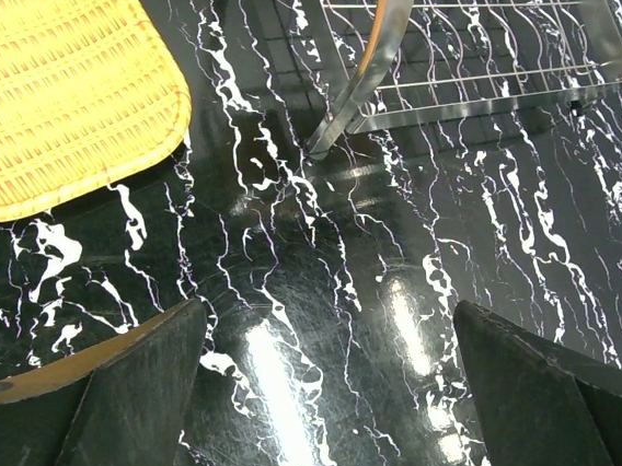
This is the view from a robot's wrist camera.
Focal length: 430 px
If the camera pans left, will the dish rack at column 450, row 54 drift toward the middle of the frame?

No

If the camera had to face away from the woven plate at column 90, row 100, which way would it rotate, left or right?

Right

